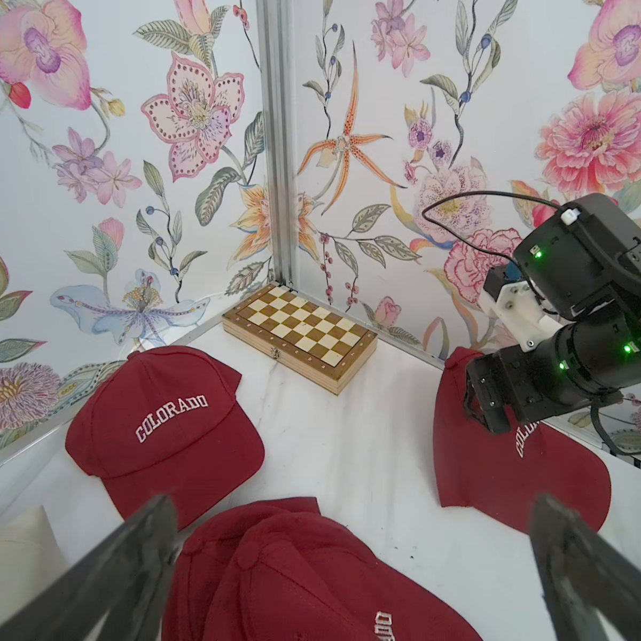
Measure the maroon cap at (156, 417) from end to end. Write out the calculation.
Real size ≈ 19.4 cm
Opposite edges: (116, 371), (225, 496)
Size in pixels = √((225 − 116)² + (496 − 371)²) = 166 px
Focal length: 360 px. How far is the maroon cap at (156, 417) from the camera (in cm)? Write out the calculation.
Distance from the camera = focal length × real size ÷ size in pixels = 360 × 19.4 ÷ 166 = 42.1 cm
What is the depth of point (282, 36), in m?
0.56
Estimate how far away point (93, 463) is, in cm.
40.3
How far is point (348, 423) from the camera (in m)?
0.50
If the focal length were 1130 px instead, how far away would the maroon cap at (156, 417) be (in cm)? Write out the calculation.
Distance from the camera = focal length × real size ÷ size in pixels = 1130 × 19.4 ÷ 166 = 132.1 cm
